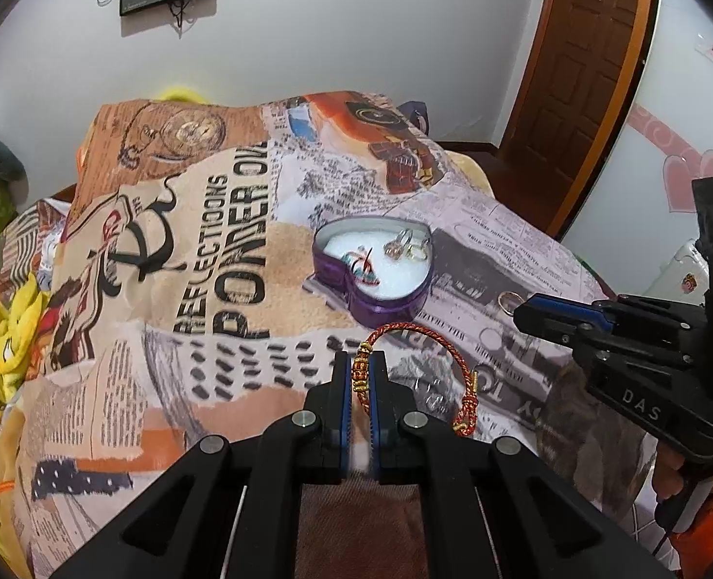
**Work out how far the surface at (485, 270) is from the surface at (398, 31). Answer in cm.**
150.7 centimeters.

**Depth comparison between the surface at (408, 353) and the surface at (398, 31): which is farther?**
The surface at (398, 31).

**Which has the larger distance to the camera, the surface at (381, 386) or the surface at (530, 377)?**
The surface at (530, 377).

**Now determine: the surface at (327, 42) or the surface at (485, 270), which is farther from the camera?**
The surface at (327, 42).

